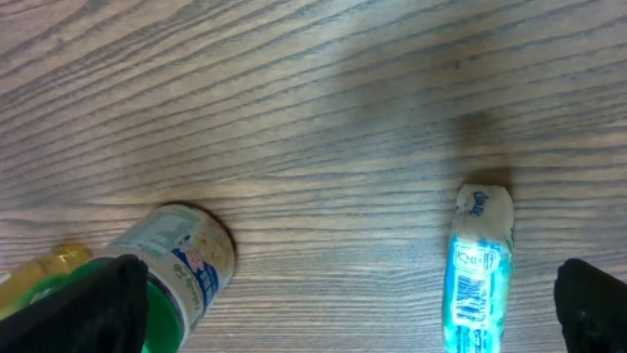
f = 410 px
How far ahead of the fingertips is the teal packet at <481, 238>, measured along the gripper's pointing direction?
Roughly 6.2 cm.
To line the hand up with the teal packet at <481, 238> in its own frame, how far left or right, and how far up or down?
4.9 cm right, 4.0 cm down.
